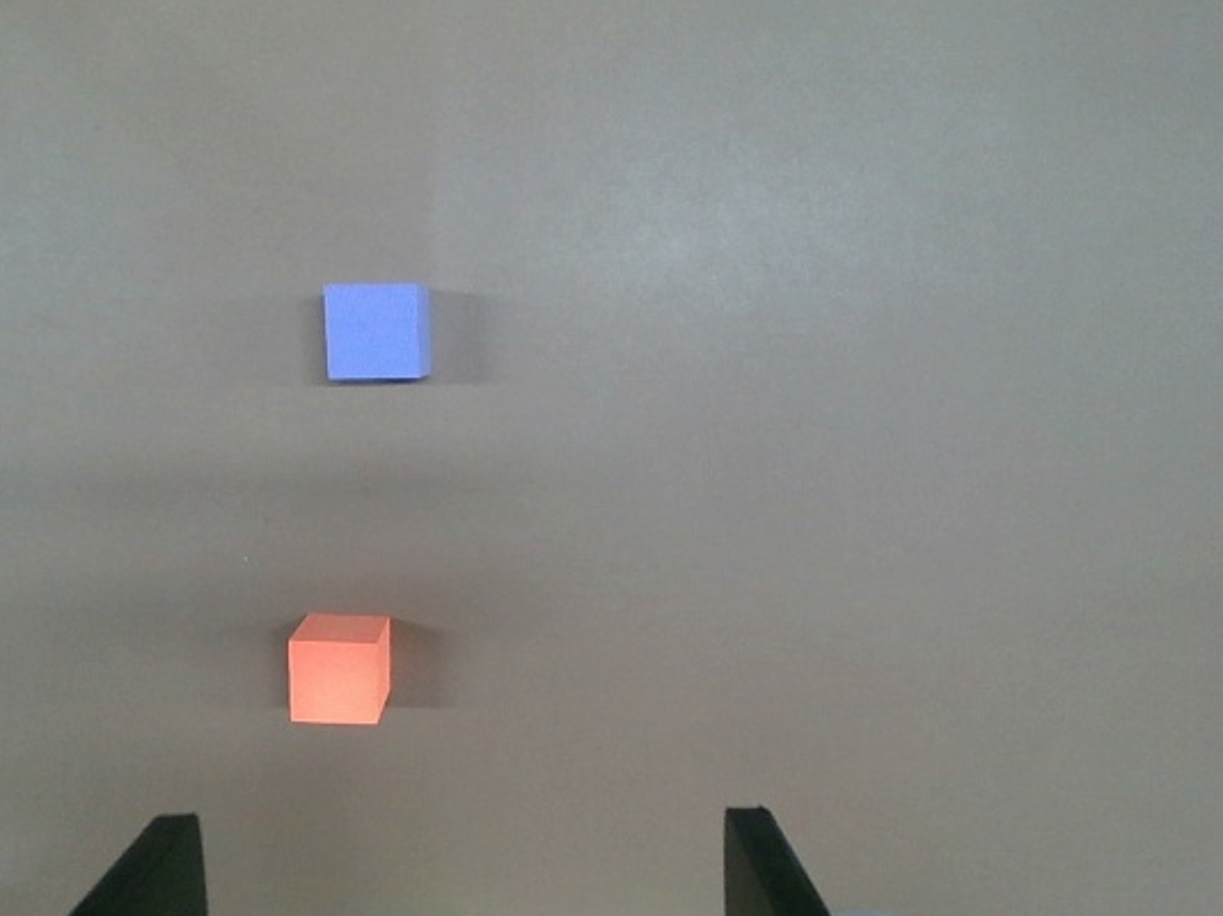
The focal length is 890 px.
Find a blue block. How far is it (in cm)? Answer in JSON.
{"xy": [376, 326], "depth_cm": 56.4}
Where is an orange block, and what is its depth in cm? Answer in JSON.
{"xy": [337, 649], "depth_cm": 61.7}
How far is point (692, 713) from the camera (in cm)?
67.7
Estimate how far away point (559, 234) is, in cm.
60.6
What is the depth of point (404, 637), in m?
0.67
